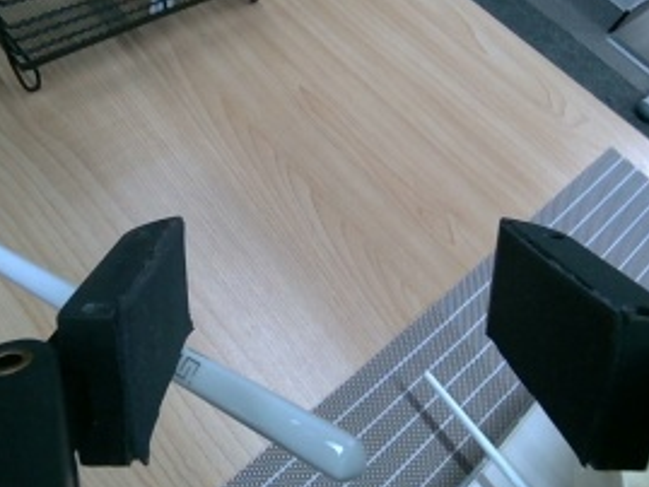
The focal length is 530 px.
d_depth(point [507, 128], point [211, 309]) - 11.8 centimetres
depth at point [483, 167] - 38.3 centimetres
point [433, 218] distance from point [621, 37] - 156.5 centimetres
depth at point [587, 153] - 41.4 centimetres
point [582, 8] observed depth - 159.8 centimetres
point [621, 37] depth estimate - 156.2 centimetres
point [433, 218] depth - 35.2 centimetres
